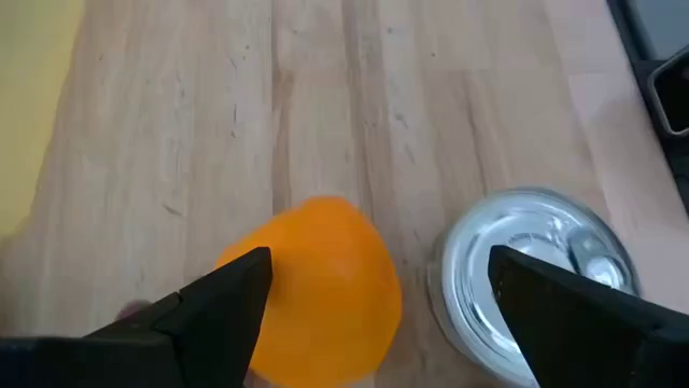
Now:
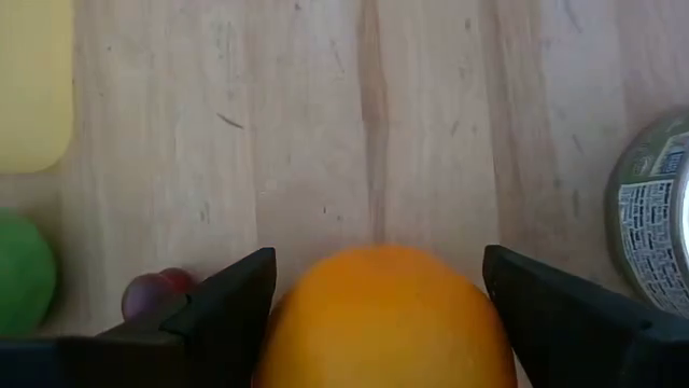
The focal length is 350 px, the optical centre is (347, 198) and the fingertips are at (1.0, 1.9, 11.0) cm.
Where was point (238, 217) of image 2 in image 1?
[168, 285]
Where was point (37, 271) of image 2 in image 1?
out of view
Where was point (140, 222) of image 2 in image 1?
[82, 287]
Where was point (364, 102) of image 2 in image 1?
[275, 204]
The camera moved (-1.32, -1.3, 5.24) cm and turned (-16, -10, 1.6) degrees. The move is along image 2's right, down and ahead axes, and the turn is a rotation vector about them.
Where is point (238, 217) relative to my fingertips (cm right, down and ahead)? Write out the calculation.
In image 1: (168, 285)
Lens distortion: small
Corrected for the turn = (168, 285) rotated by (16, 10, -1.6) degrees = (244, 187)
Parallax in y = 187 − 217 = -30 px
Pixels from centre = 187 − 198 = -11 px
Depth = (focal length × move down − pixels from centre × move ahead) ÷ parallax = (350 × (-1.3) − (-11) × 5.24) ÷ (-30) = (-455 − (-57.64)) ÷ (-30) = -397.36 ÷ (-30) = 13.2 cm
Right of the camera = (x − centre x) × depth ÷ focal length = (238 − 347) × 13.2 ÷ 350 = -4.1 cm
Down from the camera = (y − centre y) × depth ÷ focal length = (217 − 198) × 13.2 ÷ 350 = 0.7 cm
Offset = (right, down, depth) − fingertips = (-4.1, 0.7, 13.2) − (1.0, 1.9, 11.0) = (-5.1, -1.2, 2.2) cm
Between the fingers? no
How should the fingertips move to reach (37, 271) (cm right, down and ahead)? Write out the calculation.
In image 1: out of view, so can't triangulate
Depth by eye ≈ 13.5 cm
Right of the camera = (x − centre x) × depth ÷ focal length = (37 − 347) × 13.5 ÷ 350 = -12.0 cm
Down from the camera = (y − centre y) × depth ÷ focal length = (271 − 198) × 13.5 ÷ 350 = 2.8 cm
Offset = (right, down, depth) − fingertips = (-12.0, 2.8, 13.5) − (1.0, 1.9, 11.0) = (-13.0, 0.9, 2.5) cm
Between the fingers? no
